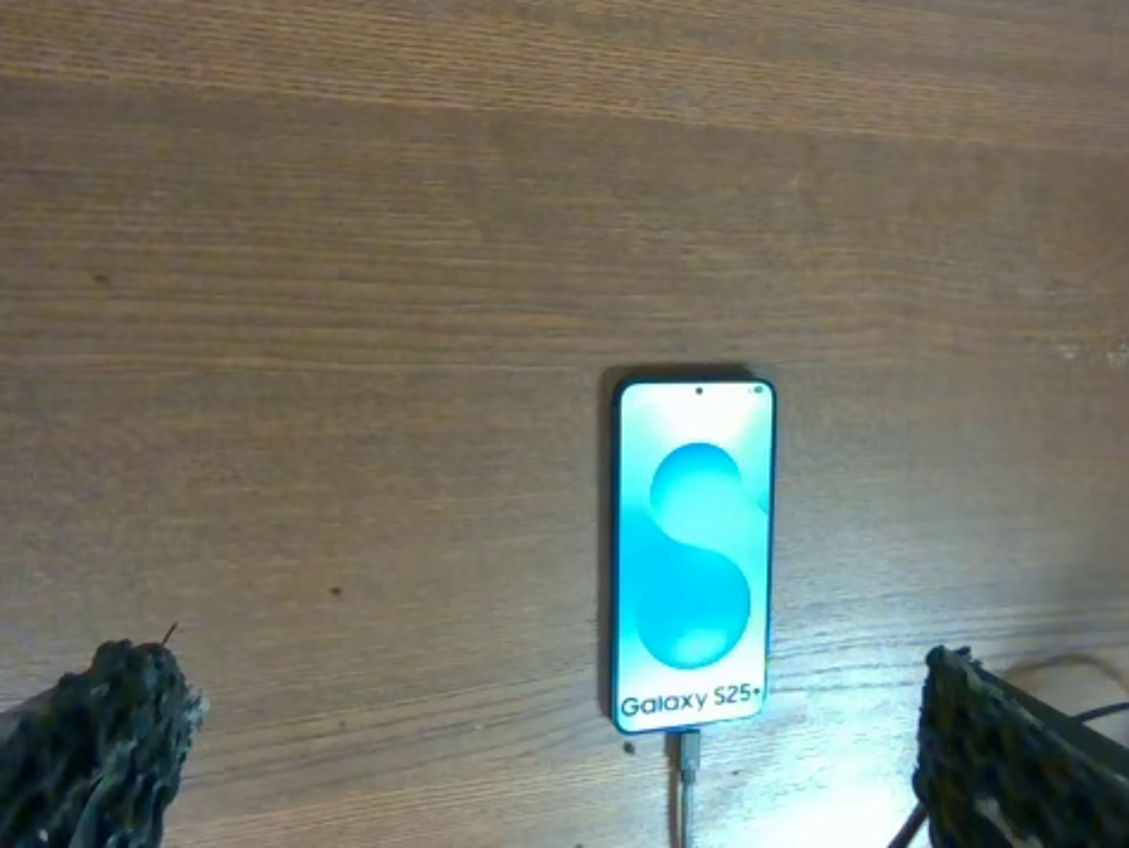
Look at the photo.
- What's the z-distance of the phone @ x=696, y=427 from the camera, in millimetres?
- approx. 337 millimetres
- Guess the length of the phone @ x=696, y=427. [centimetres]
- approx. 15.7 centimetres
